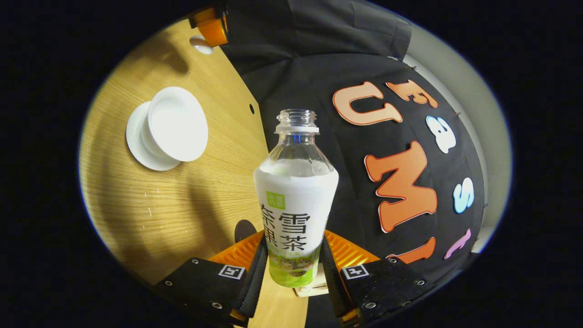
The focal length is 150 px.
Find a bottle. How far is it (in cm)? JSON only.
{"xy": [296, 174], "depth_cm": 8.1}
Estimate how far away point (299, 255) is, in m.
0.097
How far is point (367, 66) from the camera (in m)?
0.657
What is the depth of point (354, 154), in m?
0.570
